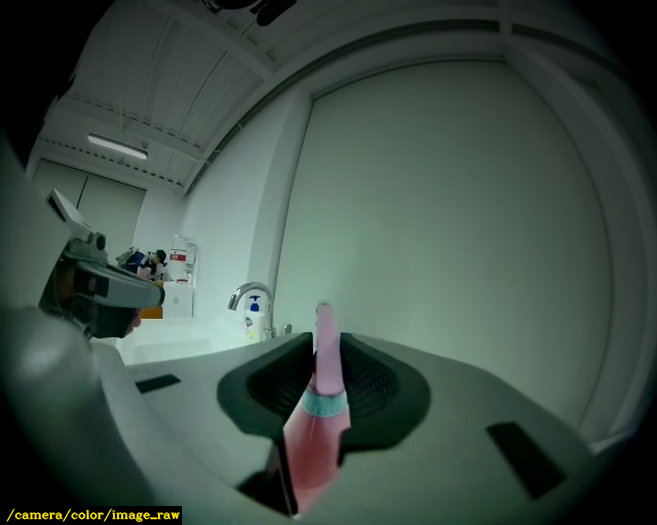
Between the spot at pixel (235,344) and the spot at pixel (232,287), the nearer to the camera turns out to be the spot at pixel (235,344).
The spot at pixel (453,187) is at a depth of 41.4 cm.
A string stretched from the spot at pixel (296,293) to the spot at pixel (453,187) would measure 74.5 cm.
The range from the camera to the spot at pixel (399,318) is 44.8 cm.
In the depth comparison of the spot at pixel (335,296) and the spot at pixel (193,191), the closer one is the spot at pixel (335,296).
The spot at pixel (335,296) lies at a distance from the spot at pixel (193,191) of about 365.2 cm.
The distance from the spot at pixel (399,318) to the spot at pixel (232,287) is 77.4 cm.
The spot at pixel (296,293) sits 68.4 cm from the camera.
